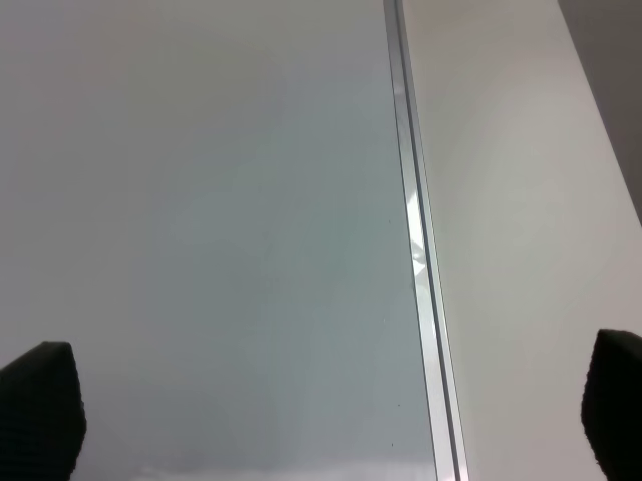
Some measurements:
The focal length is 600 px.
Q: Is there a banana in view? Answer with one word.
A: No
Q: please estimate depth for the spot at pixel (x=522, y=200)
Answer in a sentence.
A: The spot at pixel (x=522, y=200) appears at a camera distance of 50.9 cm.
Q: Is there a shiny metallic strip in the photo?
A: Yes, a shiny metallic strip is in view.
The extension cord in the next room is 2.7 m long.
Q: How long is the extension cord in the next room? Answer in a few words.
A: 2.7 m long
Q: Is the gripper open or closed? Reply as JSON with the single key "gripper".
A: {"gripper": "open"}
